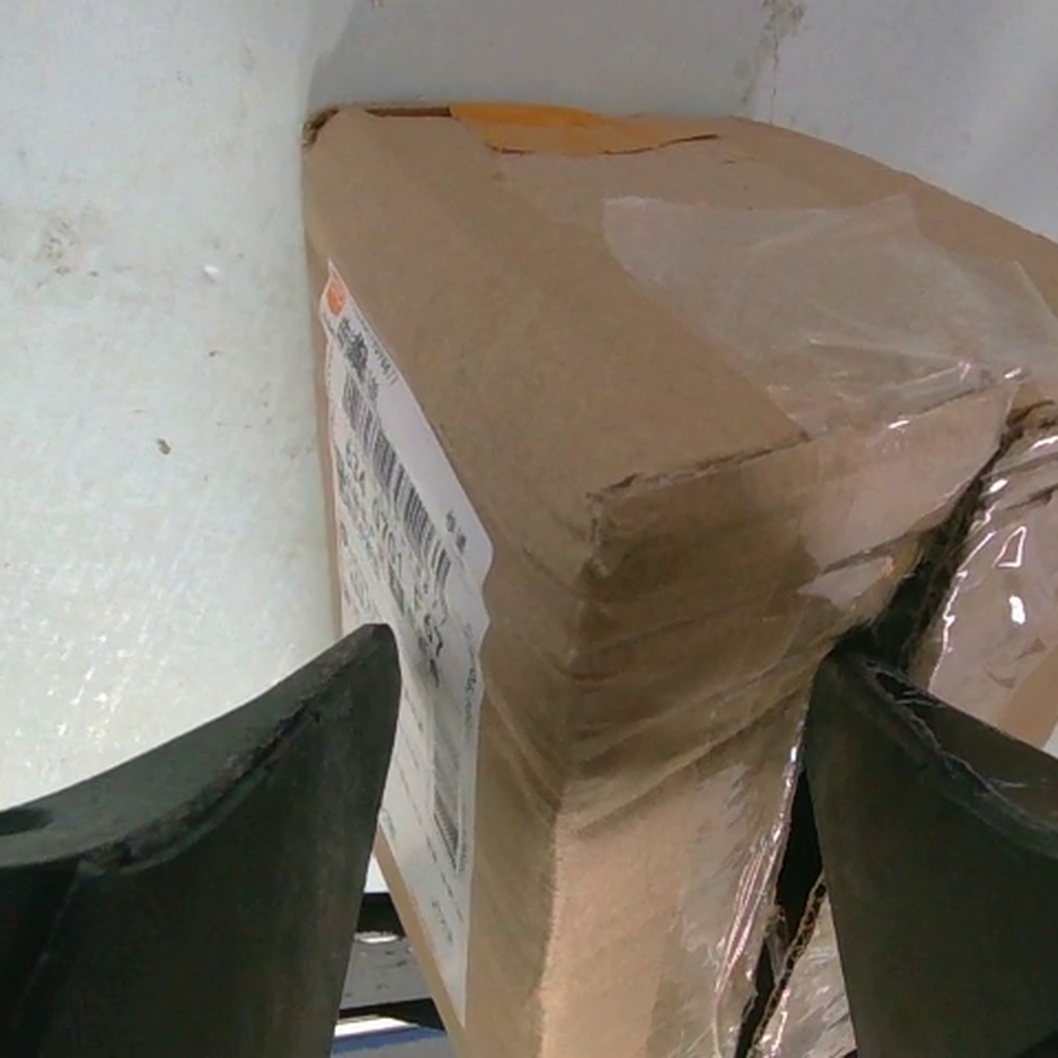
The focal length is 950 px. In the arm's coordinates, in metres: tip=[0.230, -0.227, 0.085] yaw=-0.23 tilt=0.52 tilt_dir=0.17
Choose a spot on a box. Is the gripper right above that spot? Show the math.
Box: at (684, 380)
Where the gripper would land: (595, 644)
Gap right in the image ≈ 0.002 m
Gap up in the image ≈ 0.057 m
Image right, in the arm's axes = (cos(yaw), sin(yaw)) = (cos(-0.23), sin(-0.23)) = (0.974, -0.228)
Image up, in the arm's axes = (-sin(yaw), cos(yaw)) = (0.228, 0.974)
Move = gap right × image right + gap up × image up = 0.002 × (0.974, -0.228) + 0.057 × (0.228, 0.974) = (0.015, 0.055) m
Goal = tip + move = (0.230, -0.227) + (0.015, 0.055) = (0.245, -0.172) m
Length of the move = √(0.015² + 0.055²) = 0.057 m
Lined up (within 0.02 m)? 0.057 ≥ 0.02, so no
